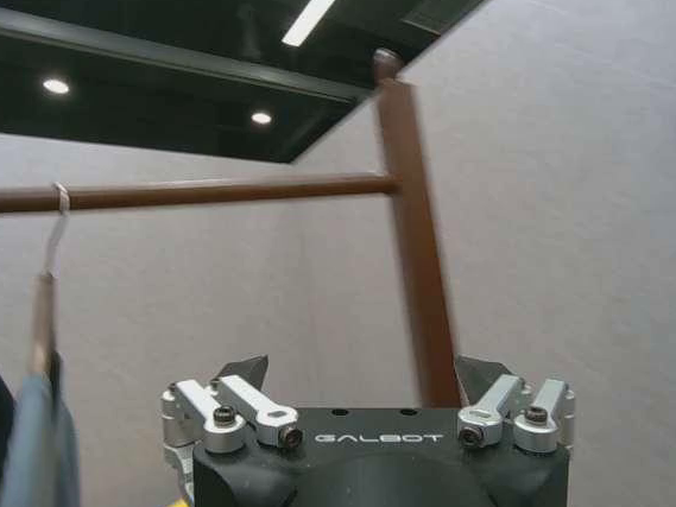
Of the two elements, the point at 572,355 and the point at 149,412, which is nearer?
the point at 572,355

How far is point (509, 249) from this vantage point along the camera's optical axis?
85.2cm

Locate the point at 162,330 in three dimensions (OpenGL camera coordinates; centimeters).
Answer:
(-47.4, -20.9, -125.1)

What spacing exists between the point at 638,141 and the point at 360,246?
2.303 ft

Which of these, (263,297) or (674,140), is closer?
(674,140)

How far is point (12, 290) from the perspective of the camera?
111.3 cm

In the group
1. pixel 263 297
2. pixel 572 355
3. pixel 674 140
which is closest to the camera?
pixel 674 140

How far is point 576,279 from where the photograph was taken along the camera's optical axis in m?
0.750

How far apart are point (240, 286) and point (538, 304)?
34.07 inches

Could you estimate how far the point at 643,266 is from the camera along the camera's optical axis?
0.670m

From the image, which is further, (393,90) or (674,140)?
(674,140)

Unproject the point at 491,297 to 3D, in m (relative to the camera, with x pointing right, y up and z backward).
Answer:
(0.292, -0.084, -0.882)

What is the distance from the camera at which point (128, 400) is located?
3.862ft

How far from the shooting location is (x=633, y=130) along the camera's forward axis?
685 mm

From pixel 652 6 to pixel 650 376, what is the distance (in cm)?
54.4

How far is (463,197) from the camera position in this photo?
935mm

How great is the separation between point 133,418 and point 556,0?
4.256 ft

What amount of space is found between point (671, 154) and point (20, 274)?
1.349 meters

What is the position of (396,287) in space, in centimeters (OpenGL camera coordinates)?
(14.3, -8.5, -114.2)

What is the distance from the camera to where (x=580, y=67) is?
0.749m

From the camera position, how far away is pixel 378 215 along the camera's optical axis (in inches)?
46.42

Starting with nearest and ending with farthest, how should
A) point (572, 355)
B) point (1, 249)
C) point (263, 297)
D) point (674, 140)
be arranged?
point (674, 140) → point (572, 355) → point (1, 249) → point (263, 297)

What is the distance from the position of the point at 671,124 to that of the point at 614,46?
15.7 cm
